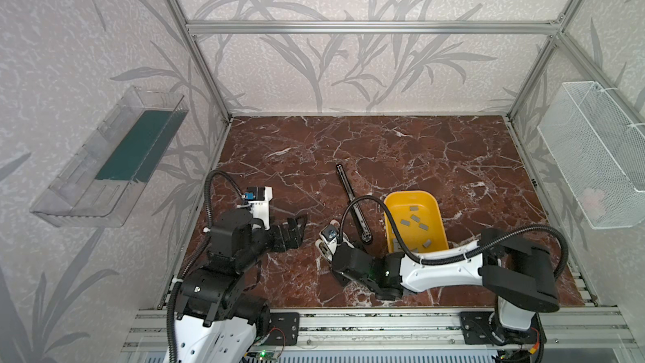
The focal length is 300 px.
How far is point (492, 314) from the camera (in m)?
0.77
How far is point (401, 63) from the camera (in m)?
1.10
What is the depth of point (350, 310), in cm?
79.1
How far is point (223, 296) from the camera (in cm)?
47.8
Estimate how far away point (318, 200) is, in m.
0.99
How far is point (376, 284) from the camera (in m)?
0.62
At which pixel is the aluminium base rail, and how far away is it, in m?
(283, 326), 0.747 m
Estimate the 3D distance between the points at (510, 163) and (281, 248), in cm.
86.5
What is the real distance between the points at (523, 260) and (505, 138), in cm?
78.0
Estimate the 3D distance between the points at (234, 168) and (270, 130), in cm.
20.9
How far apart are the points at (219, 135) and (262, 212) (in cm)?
72.2
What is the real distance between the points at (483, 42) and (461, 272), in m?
0.83
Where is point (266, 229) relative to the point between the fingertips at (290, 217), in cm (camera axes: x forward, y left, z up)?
-10.1, 2.8, 0.1
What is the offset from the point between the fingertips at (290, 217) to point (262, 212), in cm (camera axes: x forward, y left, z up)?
-9.4, 3.9, 3.3
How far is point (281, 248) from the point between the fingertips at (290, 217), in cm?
10.8
